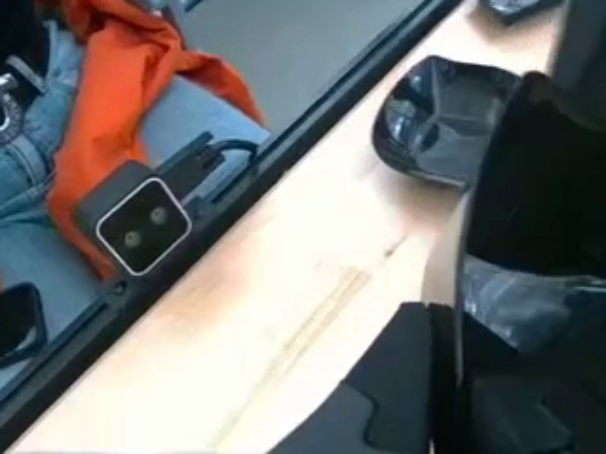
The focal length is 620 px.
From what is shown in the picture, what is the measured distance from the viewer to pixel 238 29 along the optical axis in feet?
7.043

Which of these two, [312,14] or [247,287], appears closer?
[247,287]

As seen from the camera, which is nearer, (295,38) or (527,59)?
(527,59)

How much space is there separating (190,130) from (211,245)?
39.2 centimetres

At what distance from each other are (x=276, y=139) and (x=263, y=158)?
0.015 meters

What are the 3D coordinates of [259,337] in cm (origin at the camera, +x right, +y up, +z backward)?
(-2.1, -5.4, -30.9)

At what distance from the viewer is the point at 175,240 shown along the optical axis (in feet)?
1.132

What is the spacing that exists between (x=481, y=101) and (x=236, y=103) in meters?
0.550

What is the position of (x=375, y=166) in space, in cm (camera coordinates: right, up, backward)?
(4.3, 3.5, -36.1)

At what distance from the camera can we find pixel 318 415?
0.068 metres

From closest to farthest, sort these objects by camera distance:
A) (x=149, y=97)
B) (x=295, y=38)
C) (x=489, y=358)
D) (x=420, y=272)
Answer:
(x=489, y=358) → (x=420, y=272) → (x=149, y=97) → (x=295, y=38)

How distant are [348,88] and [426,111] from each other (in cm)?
7.8

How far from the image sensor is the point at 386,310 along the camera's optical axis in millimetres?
295

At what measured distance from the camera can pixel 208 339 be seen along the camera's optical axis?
318mm

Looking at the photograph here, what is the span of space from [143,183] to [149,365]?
3.61 inches

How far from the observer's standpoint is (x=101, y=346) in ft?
1.106

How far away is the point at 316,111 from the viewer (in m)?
0.402

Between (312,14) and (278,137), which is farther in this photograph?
(312,14)

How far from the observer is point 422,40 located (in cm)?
42.6

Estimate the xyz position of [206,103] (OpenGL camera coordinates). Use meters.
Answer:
(-0.113, 0.147, -0.758)

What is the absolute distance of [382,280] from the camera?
30.8 cm

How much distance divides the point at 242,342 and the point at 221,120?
1.535 ft

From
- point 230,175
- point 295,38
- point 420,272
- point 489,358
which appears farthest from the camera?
point 295,38
